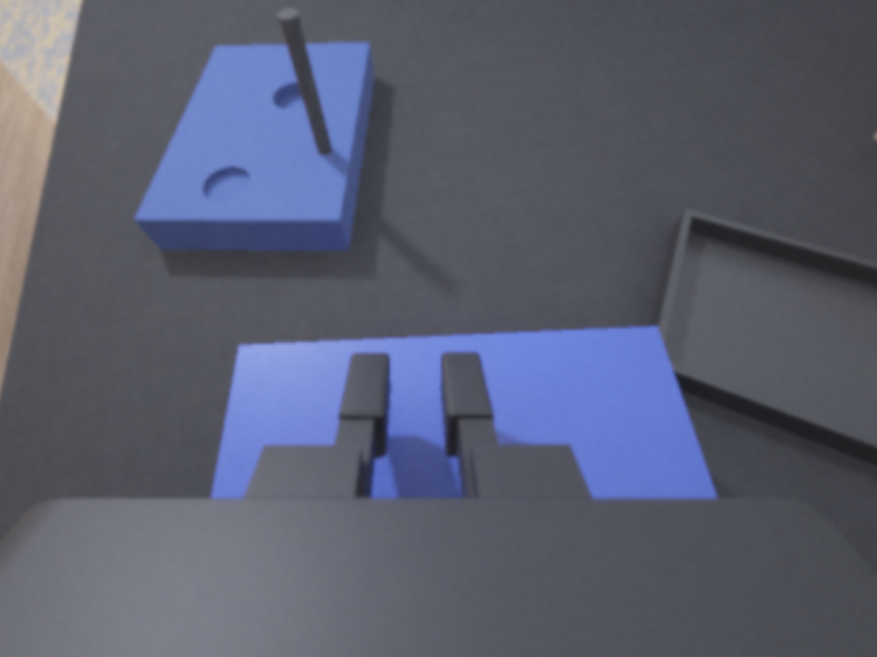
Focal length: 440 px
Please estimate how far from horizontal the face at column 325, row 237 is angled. 90°.
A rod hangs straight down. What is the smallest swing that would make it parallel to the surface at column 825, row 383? 90°.
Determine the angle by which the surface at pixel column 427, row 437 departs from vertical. 90°.
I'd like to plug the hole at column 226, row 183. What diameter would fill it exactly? 0.02 m.
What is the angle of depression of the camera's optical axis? 64°.
